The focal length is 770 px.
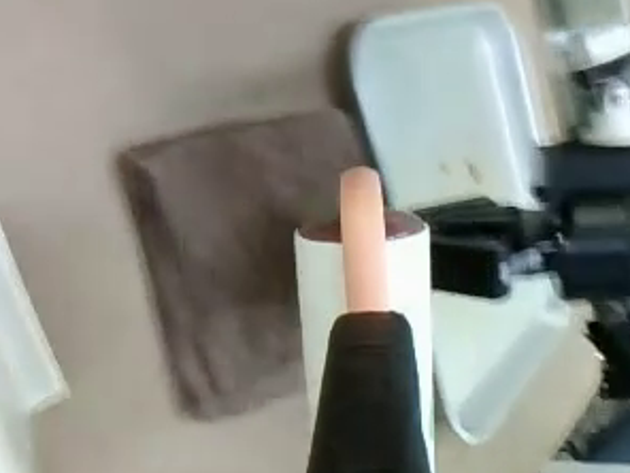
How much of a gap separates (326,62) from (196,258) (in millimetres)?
208

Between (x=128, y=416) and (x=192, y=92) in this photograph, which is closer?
(x=128, y=416)

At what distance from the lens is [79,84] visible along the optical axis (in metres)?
0.393

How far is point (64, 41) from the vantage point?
1.275 ft

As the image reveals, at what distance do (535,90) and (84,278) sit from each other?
61.5cm

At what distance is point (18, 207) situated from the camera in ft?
1.175

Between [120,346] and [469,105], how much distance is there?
1.514 feet

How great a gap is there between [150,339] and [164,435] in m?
0.054

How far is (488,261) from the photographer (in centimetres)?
34.1

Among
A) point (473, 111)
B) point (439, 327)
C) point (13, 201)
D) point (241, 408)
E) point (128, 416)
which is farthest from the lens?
point (473, 111)

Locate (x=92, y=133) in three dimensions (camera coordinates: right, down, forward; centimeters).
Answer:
(-11.8, -5.7, 39.7)

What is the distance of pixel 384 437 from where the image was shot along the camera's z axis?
0.380 feet

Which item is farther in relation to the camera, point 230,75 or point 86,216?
point 230,75

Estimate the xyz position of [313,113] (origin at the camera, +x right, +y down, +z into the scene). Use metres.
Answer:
(-0.002, -0.087, 0.539)

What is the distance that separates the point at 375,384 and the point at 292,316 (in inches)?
14.08

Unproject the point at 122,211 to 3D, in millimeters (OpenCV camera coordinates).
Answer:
(-104, -15, 408)

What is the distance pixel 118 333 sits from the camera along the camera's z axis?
1.300 ft

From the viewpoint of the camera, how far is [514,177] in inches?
31.19

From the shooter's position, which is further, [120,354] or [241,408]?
[241,408]

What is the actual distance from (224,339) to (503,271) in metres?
0.174

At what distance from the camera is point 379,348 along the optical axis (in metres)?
0.144

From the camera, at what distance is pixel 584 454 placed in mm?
2428

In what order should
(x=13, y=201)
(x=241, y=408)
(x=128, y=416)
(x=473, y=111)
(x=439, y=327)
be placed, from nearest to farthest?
(x=13, y=201) → (x=128, y=416) → (x=241, y=408) → (x=439, y=327) → (x=473, y=111)
